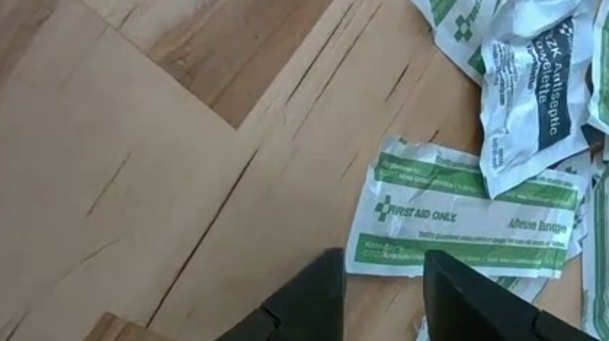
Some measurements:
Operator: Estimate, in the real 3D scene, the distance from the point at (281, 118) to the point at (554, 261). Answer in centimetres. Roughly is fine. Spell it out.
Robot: eleven centimetres
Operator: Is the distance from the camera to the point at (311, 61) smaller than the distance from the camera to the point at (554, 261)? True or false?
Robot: true
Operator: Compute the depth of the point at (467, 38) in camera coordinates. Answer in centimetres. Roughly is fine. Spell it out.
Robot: twelve centimetres
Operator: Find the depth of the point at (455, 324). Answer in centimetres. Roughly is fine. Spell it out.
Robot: eight centimetres
